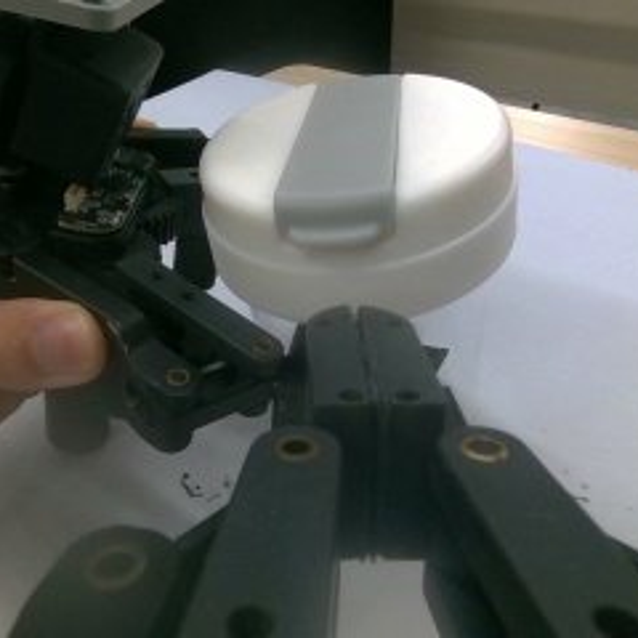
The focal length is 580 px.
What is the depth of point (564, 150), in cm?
40.9
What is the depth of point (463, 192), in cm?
12.1
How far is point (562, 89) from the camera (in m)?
1.348
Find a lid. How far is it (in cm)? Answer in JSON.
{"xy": [357, 187], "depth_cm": 12.0}
